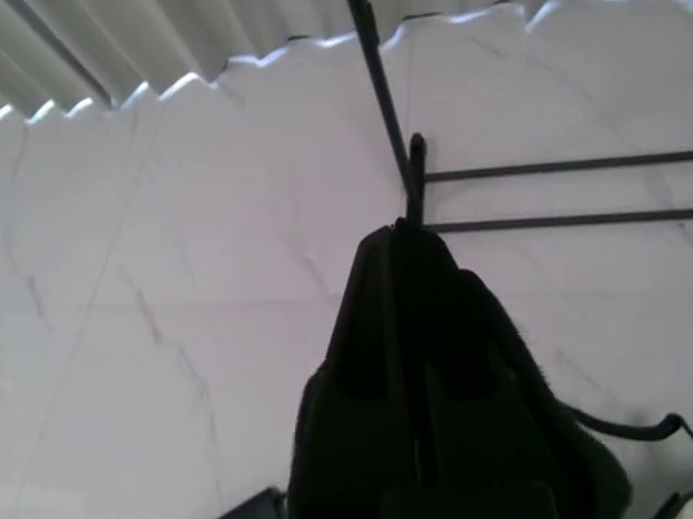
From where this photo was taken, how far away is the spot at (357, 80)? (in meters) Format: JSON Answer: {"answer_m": 1.41}
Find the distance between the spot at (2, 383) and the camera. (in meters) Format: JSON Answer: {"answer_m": 1.23}
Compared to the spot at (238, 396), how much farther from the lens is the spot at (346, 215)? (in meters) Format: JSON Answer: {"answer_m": 0.16}
